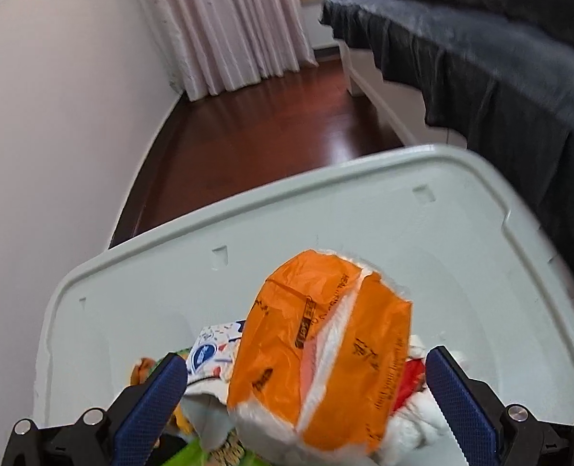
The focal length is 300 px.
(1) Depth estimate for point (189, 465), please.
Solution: Around 0.142 m
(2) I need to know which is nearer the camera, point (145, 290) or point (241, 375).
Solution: Point (241, 375)
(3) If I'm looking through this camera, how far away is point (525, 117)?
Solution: Around 0.210 m
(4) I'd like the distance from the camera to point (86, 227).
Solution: Around 0.768 m
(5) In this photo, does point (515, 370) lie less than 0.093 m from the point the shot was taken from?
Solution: No
